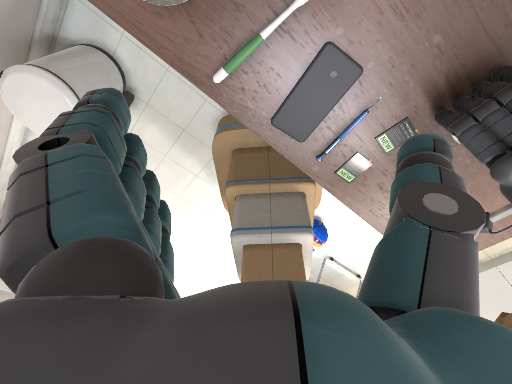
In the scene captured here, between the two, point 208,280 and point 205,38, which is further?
point 208,280

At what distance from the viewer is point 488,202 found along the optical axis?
544mm

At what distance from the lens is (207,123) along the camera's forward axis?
1.26 meters

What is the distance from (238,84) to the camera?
403mm

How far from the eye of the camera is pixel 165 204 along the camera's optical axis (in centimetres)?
20.0

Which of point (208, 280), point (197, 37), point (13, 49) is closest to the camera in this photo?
point (197, 37)

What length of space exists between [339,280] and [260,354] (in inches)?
90.37

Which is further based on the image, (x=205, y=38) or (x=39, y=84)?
(x=39, y=84)

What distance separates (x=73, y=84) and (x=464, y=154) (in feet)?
3.58

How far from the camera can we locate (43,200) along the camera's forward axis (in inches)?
2.39

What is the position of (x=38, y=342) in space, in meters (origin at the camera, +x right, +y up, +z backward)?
(-0.028, -0.019, -0.033)

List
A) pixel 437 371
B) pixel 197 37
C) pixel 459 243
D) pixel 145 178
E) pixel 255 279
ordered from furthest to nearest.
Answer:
1. pixel 255 279
2. pixel 197 37
3. pixel 145 178
4. pixel 459 243
5. pixel 437 371

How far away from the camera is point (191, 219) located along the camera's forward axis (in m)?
1.69

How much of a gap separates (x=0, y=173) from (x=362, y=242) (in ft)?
7.21

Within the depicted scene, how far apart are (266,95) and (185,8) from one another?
0.524 feet

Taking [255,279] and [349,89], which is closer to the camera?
[349,89]

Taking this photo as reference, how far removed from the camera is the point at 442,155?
139 millimetres

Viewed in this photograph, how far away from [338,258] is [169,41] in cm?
185.8

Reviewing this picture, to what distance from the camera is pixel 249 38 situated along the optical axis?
363 mm

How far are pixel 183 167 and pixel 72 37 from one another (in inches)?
28.02

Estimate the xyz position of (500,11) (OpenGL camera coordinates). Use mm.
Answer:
(322, 237, -336)

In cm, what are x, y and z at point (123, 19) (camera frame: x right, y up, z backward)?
(-18.3, 23.8, -35.2)

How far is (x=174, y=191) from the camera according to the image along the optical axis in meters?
1.54
